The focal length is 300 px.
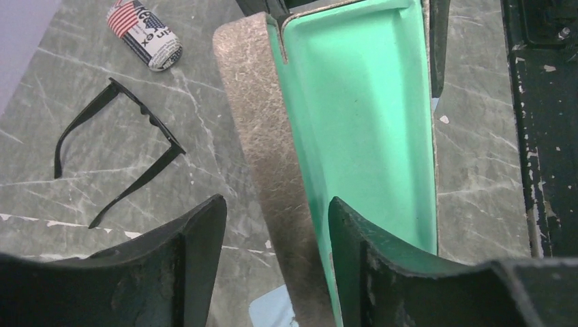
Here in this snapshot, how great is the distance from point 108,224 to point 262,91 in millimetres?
356

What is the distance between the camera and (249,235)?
32.6cm

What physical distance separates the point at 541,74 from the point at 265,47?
39.5 centimetres

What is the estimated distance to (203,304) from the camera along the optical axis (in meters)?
0.109

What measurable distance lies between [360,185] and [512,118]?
262 mm

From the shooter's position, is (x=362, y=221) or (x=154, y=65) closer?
(x=362, y=221)

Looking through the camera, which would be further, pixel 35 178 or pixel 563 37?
pixel 35 178

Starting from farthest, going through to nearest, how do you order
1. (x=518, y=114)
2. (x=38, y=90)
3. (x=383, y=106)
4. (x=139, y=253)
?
(x=38, y=90) → (x=518, y=114) → (x=383, y=106) → (x=139, y=253)

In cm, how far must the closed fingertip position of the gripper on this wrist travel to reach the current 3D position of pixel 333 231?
3.6

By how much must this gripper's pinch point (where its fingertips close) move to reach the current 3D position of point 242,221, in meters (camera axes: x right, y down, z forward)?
(-0.046, 0.045, 0.183)

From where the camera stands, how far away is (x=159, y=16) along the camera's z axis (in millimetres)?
471

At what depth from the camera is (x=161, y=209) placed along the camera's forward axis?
13.90 inches

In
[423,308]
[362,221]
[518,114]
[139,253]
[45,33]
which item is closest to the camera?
[423,308]

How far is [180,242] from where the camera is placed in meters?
0.087

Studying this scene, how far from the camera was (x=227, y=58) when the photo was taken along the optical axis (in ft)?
0.279

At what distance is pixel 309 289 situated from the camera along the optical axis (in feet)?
0.375

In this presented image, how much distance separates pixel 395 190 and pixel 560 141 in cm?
26.2

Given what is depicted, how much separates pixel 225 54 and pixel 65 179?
1.369 feet

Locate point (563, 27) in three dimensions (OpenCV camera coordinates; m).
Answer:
(0.322, -0.161, 0.342)

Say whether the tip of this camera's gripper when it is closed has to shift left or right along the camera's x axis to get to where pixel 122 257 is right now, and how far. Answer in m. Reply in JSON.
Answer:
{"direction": "left", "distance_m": 0.034}

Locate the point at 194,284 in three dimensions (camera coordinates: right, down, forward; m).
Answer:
(-0.031, 0.039, 0.097)

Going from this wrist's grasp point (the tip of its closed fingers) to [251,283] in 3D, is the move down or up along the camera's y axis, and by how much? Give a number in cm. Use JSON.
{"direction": "down", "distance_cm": 10.7}

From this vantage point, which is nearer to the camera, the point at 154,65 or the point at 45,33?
the point at 154,65

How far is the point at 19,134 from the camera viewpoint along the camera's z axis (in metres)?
0.431

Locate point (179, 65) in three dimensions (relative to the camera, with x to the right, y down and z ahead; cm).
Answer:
(-15.9, -14.7, 42.8)

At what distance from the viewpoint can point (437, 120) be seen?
33.7 cm

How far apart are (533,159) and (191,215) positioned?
1.158 ft
